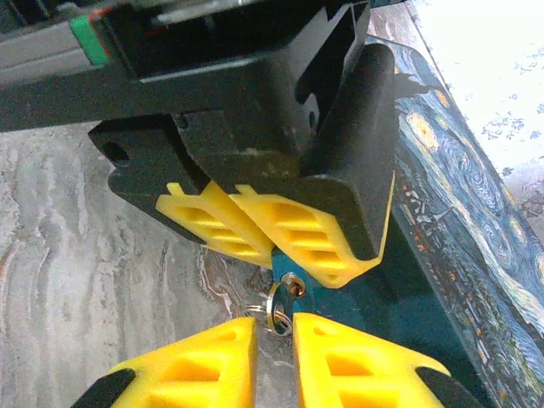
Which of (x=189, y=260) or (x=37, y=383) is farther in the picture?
(x=189, y=260)

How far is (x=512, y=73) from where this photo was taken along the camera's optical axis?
0.442 meters

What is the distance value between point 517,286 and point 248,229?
139 mm

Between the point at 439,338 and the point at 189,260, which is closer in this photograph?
the point at 439,338

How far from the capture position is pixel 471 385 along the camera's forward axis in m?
0.109

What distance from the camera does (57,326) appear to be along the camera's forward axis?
0.117 metres

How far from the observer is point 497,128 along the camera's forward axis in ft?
1.526

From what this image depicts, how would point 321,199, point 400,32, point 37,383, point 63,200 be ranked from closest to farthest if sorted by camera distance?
point 321,199
point 37,383
point 63,200
point 400,32

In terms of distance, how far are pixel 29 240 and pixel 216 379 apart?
92 millimetres

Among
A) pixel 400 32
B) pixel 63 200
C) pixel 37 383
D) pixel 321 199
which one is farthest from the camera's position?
pixel 400 32

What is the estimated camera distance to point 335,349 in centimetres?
7.2

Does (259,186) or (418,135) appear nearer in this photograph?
(259,186)

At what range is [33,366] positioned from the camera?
0.361 feet

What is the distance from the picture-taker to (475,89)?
474 mm

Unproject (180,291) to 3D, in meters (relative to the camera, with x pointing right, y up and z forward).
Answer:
(-0.039, -0.037, 0.148)

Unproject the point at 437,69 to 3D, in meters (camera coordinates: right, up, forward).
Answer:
(0.232, 0.189, 0.482)

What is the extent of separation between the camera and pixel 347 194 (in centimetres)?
5.8

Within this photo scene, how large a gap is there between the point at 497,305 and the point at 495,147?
1.362 ft

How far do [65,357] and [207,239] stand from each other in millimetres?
67

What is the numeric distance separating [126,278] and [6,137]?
6.9cm

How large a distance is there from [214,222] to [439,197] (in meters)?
0.109

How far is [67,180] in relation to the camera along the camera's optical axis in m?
0.135

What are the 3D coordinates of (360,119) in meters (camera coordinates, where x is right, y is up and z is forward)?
(0.017, 0.016, 0.065)
